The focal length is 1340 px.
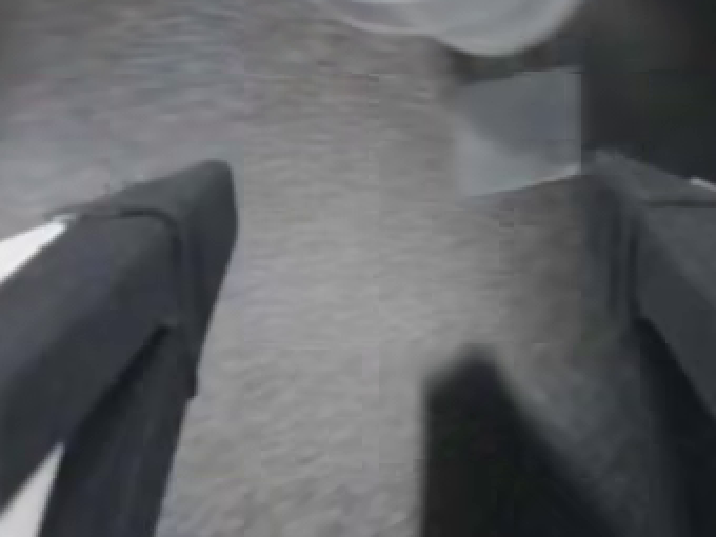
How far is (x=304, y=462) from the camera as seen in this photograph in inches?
6.98

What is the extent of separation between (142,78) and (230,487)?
0.227ft

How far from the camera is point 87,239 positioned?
0.097 metres

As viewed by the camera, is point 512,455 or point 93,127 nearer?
point 512,455

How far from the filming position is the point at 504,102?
0.183 m

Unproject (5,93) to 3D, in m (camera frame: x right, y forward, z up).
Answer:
(-0.059, 0.224, 0.029)

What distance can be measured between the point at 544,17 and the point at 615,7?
0.40 inches

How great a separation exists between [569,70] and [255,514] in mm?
73

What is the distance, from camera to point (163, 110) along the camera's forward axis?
0.208 meters

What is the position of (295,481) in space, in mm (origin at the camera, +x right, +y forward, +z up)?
(-8, 177, -28)

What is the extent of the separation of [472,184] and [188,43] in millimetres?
57

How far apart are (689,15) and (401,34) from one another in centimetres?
4.2

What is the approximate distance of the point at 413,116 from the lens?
18.9 centimetres

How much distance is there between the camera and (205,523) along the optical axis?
0.592 feet

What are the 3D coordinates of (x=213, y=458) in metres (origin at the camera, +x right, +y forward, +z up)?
(-0.019, 0.183, -0.026)

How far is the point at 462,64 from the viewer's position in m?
0.188

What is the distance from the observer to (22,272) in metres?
0.089

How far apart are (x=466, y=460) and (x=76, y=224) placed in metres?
0.081

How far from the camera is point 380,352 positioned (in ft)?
0.584
